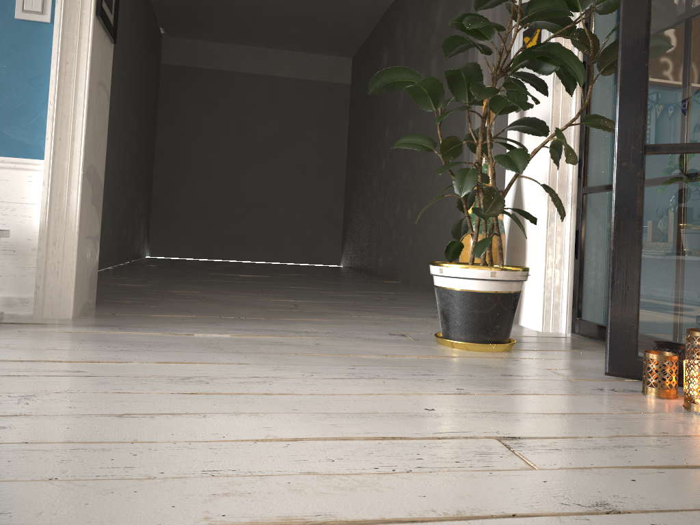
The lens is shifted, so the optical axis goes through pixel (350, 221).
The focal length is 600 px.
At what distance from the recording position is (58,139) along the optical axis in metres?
2.29

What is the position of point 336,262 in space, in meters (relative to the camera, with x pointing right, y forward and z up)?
(-0.19, 8.63, -0.59)

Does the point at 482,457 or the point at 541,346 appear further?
the point at 541,346

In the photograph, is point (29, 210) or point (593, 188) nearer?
point (29, 210)

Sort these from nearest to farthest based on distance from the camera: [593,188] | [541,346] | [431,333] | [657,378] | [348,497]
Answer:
1. [348,497]
2. [657,378]
3. [541,346]
4. [431,333]
5. [593,188]

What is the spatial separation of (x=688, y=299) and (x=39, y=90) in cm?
232

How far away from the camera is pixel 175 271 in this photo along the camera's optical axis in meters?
5.42

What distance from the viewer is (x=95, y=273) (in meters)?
2.66

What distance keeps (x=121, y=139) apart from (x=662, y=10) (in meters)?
4.91

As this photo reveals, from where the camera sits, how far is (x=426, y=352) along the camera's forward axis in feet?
6.56

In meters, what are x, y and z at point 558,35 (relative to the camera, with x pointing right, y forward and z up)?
(0.77, 2.24, 0.69)

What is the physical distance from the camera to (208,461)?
3.08 ft

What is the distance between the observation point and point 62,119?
7.54ft

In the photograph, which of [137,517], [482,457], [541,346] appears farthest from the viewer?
[541,346]

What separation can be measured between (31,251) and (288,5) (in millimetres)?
5279

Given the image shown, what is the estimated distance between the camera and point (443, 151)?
7.06ft

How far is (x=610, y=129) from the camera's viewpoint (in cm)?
203

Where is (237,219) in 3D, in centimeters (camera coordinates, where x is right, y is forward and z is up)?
(-156, 836, 3)

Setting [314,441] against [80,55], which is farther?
[80,55]

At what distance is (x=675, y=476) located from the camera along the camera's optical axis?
3.23 ft

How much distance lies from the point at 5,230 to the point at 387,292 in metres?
2.70

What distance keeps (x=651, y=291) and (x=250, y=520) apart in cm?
136

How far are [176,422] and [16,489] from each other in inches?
13.6
